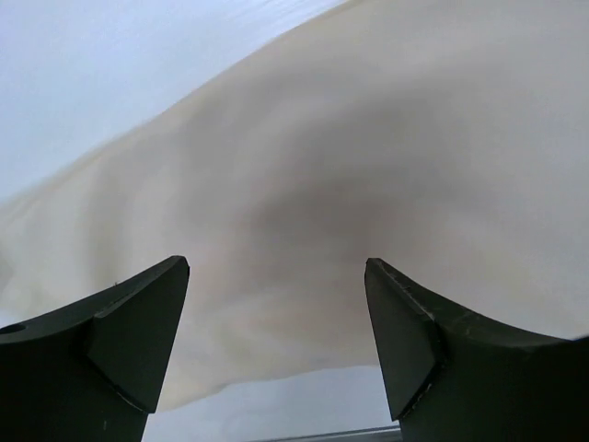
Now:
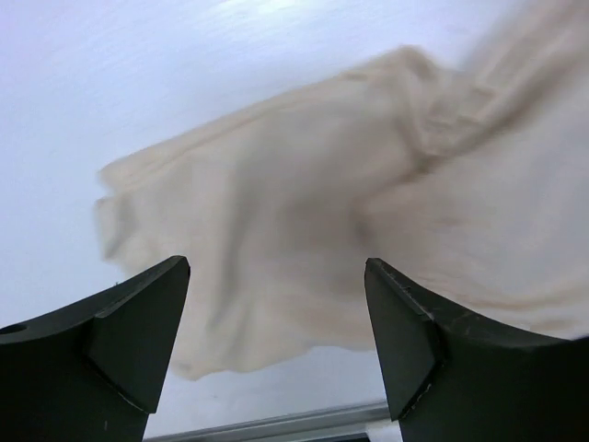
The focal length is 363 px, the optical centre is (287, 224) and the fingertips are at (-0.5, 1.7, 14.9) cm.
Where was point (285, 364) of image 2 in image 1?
[287, 381]
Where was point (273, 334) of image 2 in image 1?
[272, 350]
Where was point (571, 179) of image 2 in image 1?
out of view
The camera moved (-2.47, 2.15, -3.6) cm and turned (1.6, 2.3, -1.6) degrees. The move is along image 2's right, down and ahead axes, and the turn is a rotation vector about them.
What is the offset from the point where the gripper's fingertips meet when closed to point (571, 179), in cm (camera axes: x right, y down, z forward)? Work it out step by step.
In image 1: out of view, so can't triangulate
Depth ≈ 24.5 cm
Right of the camera ≈ 19.5 cm
Down from the camera ≈ -3.1 cm
From the fingertips = (right, down, depth) - fingertips = (19.5, -3.1, 24.5) - (-0.5, 1.7, 14.9) = (20.0, -4.8, 9.6) cm
Between the fingers? no
